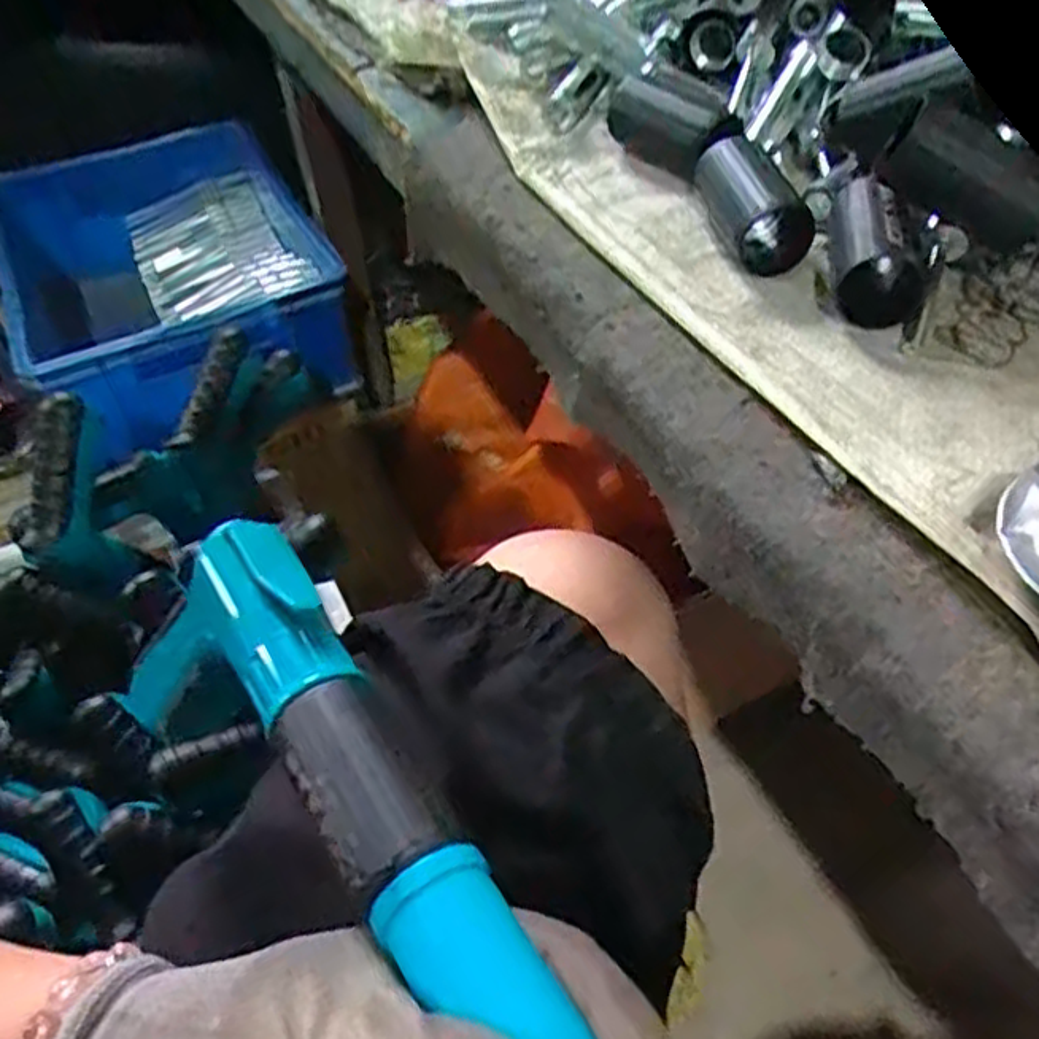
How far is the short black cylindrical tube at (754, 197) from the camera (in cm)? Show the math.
Edge pixels: (706, 149), (797, 265)
Physical span ≈ 6.3 cm
Span in pixels = √((797 - 706)² + (265 - 149)²) = 147 px
Focal length ≈ 950 px
Depth = focal length × physical span / span in pixels = 950 × 6.3 / 147 = 40.7 cm
